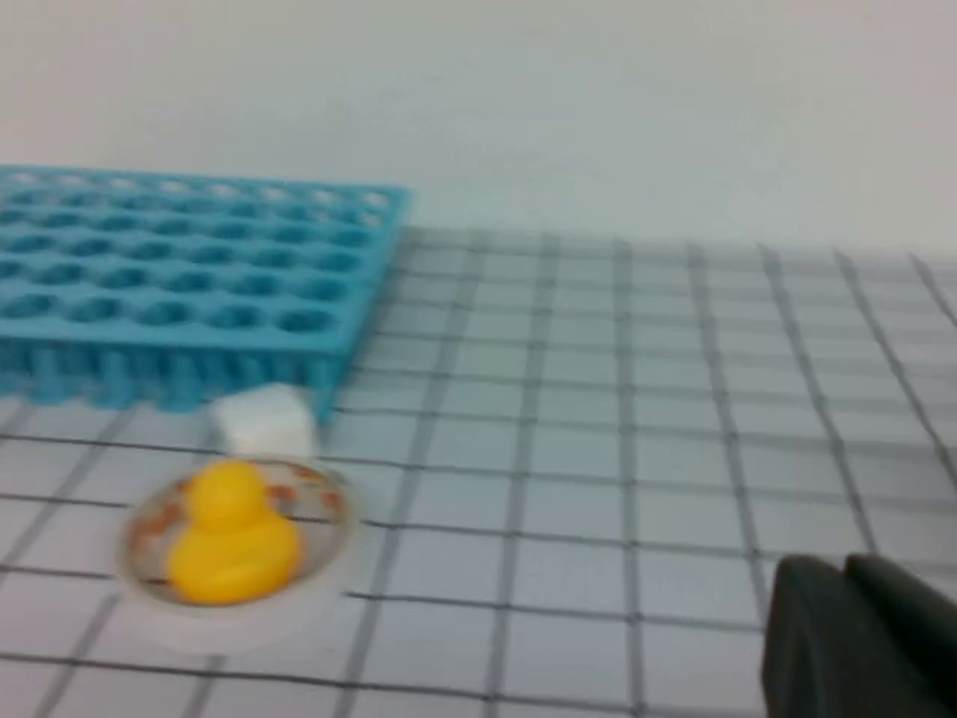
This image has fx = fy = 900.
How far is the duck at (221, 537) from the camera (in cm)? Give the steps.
Real span ≈ 4.8 cm
Endpoints: (188, 485), (260, 597)
Span in the image = √((260 - 188)² + (597 - 485)²) = 133 px
Depth = focal length × real span / span in the image = 900 × 4.8 / 133 = 32.5 cm
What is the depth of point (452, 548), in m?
0.35
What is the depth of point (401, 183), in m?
0.59
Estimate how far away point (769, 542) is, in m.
0.36
